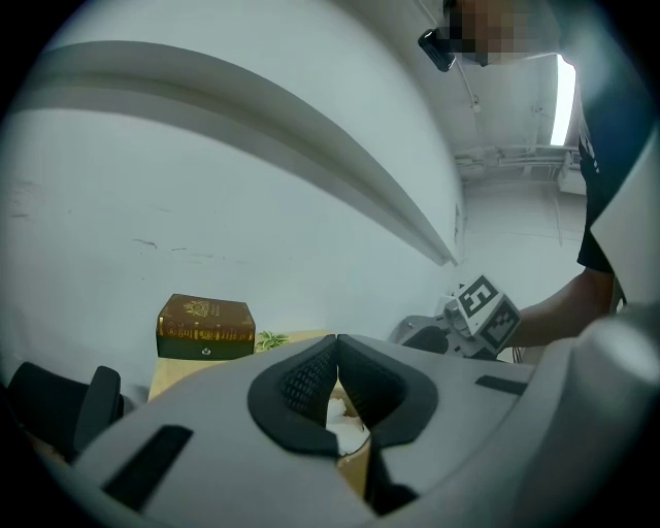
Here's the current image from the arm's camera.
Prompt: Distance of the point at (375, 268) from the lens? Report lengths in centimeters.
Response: It's 91.0 centimeters away.

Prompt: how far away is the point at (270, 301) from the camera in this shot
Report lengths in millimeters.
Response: About 523 millimeters.

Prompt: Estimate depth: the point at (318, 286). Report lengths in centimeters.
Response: Around 65.1 centimeters.

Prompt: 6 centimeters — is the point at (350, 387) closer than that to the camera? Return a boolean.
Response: False

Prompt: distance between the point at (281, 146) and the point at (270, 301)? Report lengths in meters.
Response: 0.556 meters

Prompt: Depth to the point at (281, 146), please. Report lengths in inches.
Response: 18.3 inches.

